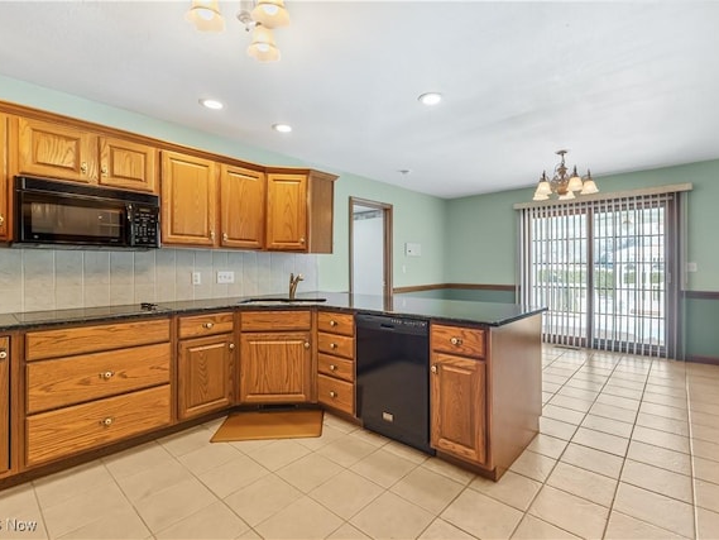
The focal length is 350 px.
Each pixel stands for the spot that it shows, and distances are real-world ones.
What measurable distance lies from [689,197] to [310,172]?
443 centimetres

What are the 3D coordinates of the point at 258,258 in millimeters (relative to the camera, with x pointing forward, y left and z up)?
(3614, 1016, 116)

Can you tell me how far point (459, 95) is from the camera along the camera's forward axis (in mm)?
2513

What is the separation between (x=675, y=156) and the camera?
381cm

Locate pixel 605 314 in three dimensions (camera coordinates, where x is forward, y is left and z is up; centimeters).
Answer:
(469, -334, -60)

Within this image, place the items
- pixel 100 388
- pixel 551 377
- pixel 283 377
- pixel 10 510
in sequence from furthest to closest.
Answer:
pixel 551 377 → pixel 283 377 → pixel 100 388 → pixel 10 510

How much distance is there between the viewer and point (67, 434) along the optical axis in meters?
2.08

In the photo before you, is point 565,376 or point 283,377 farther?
point 565,376

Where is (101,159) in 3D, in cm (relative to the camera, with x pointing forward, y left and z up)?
(243, 172, 74)

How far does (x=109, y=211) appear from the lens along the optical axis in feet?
7.91

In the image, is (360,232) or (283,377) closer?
(283,377)

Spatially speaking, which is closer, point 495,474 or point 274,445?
point 495,474

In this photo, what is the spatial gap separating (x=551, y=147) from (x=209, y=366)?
3735 millimetres

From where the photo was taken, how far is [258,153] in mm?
3703

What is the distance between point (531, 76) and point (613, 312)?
377 cm

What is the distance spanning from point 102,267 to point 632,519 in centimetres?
356

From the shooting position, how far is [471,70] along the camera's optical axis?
2.18 meters

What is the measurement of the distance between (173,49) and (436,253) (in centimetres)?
486

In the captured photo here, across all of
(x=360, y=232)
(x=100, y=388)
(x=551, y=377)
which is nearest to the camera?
(x=100, y=388)

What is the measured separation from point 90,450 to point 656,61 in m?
4.14

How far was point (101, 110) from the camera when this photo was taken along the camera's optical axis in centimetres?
272

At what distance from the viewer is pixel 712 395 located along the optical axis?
10.1 feet

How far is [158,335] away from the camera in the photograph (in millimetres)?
2423
